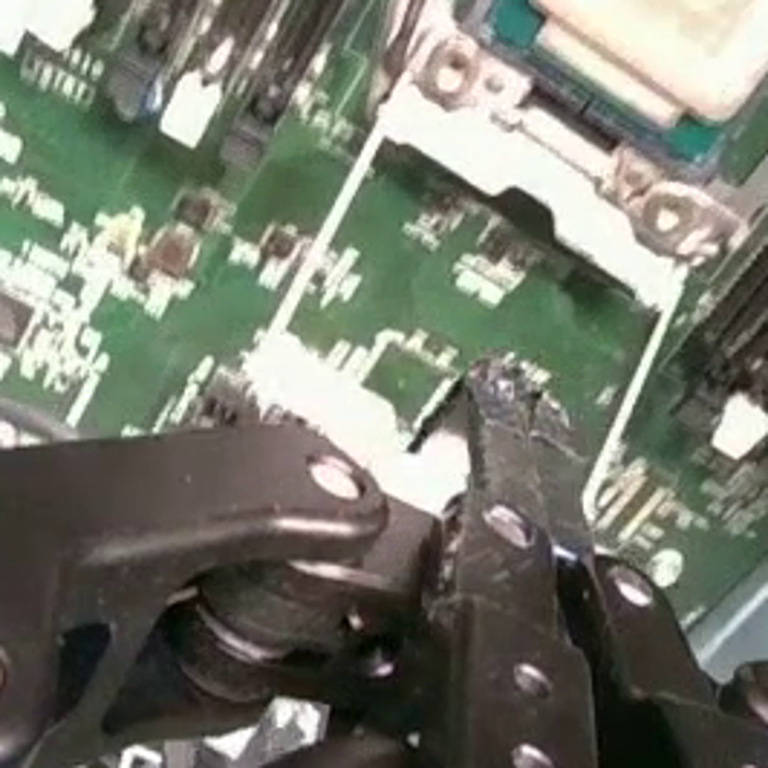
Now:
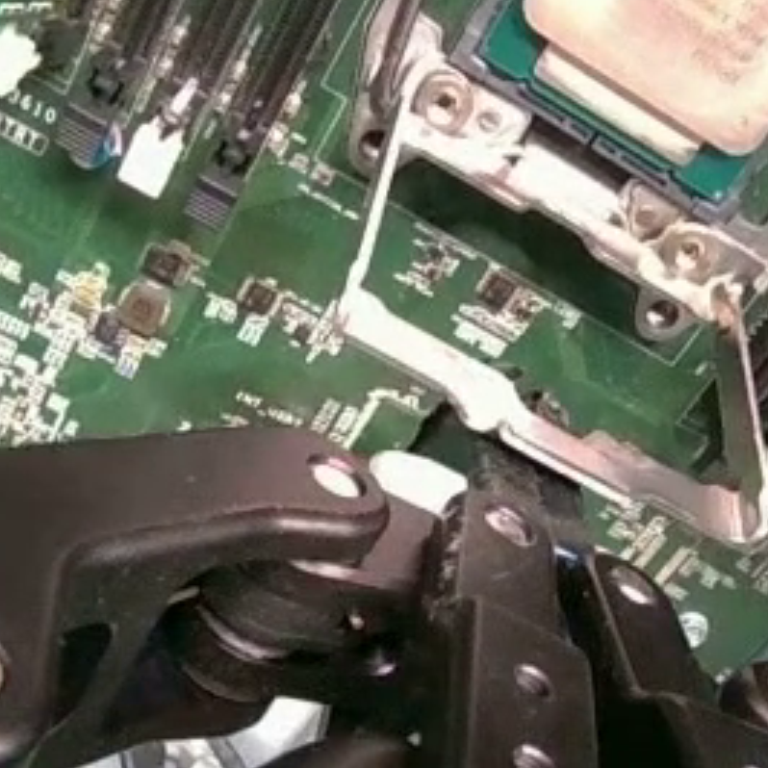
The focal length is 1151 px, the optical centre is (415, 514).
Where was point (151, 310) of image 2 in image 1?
[180, 253]
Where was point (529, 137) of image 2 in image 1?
[531, 100]
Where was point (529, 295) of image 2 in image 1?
[526, 248]
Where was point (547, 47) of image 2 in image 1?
[548, 19]
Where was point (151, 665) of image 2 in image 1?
on the gripper
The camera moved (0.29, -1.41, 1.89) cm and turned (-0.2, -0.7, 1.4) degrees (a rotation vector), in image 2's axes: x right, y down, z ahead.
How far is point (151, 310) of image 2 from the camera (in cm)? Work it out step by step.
Same point in image 1: (180, 253)
Lens distortion: small
Without the rotation = (180, 253) rotated by (0.2, 0.7, -1.4) degrees = (188, 255)
Shift in y = 255 - 310 = -55 px
Pixels from centre = 255 - 514 = -259 px
Depth = (focal length * move down - pixels from centre * move ahead) / shift = (1151 * (-1.41) - (-259) * 1.89) / (-55) = (-1622.91 - (-489.51)) / (-55) = -1133.4 / (-55) = 20.6 cm
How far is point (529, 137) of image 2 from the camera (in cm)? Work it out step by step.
Same point in image 1: (531, 100)
Lens distortion: small
Without the rotation = (531, 100) rotated by (0.2, 0.7, -1.4) degrees = (535, 92)
Shift in y = 92 - 137 = -45 px
Pixels from centre = 92 - 514 = -422 px
Depth = (focal length * move down - pixels from centre * move ahead) / shift = (1151 * (-1.41) - (-422) * 1.89) / (-45) = (-1622.91 - (-797.58)) / (-45) = -825.33 / (-45) = 18.3 cm
